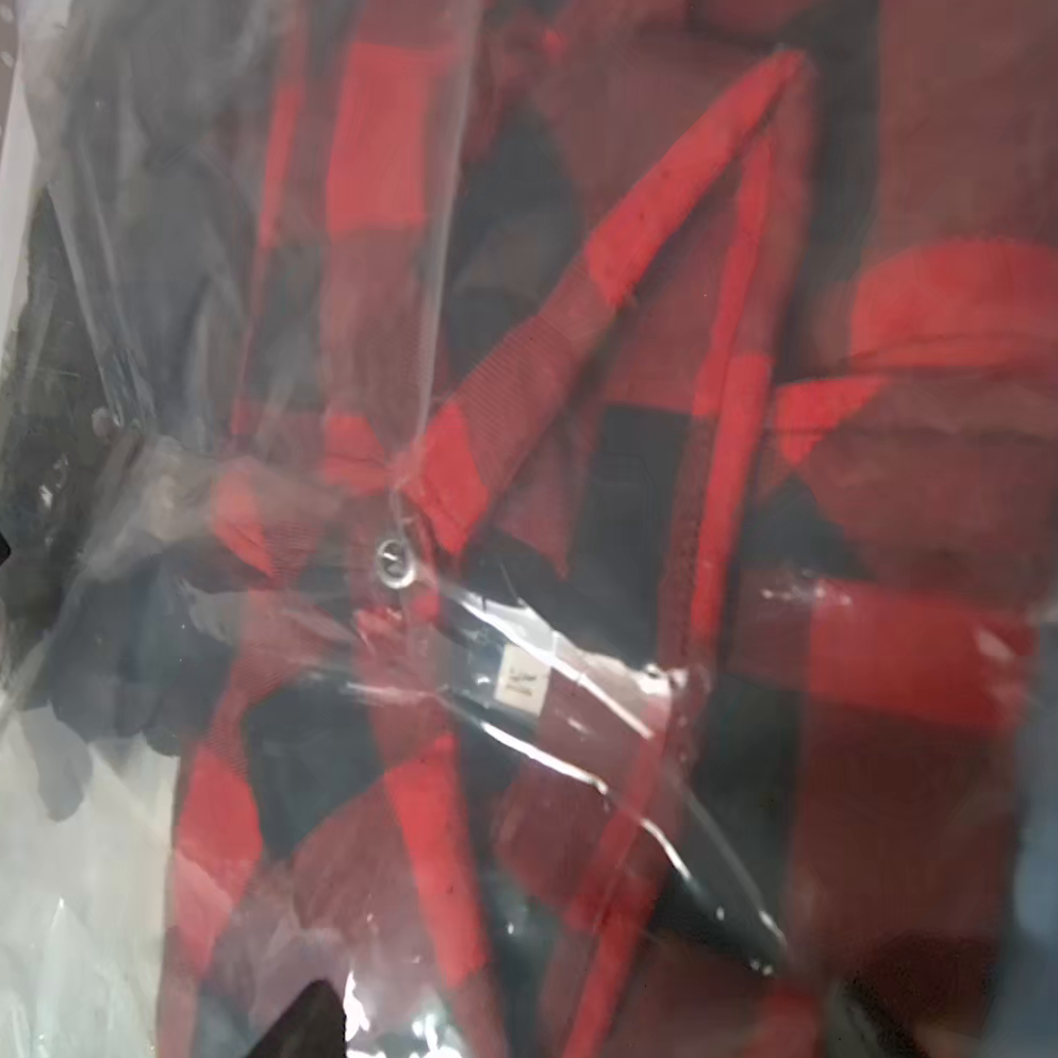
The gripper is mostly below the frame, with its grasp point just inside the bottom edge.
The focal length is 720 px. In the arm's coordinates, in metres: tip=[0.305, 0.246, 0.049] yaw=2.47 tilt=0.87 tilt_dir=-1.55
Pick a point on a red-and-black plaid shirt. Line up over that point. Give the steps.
Red-and-black plaid shirt: pixel (731, 184)
Where the gripper would land: (642, 983)
Error right in the image ~ 0.022 m
Error up in the image ~ 0.108 m
Image right, in the arm's axes = (cos(yaw), sin(yaw)) = (cos(2.47), sin(2.47)) = (-0.783, 0.622)
Image up, in the arm's axes = (-sin(yaw), cos(yaw)) = (-0.622, -0.783)
Move = error right * image right + error up * image up = 0.022 * (-0.783, 0.622) + 0.108 * (-0.622, -0.783) = (-0.084, -0.071) m
New position = tip + move = (0.305, 0.246) + (-0.084, -0.071) = (0.221, 0.175) m
Distance to move = sqrt((-0.084)**2 + (-0.071)**2) = 0.110 m
Lined up before the move (within 0.02 m)? 0.110 >= 0.02, so no
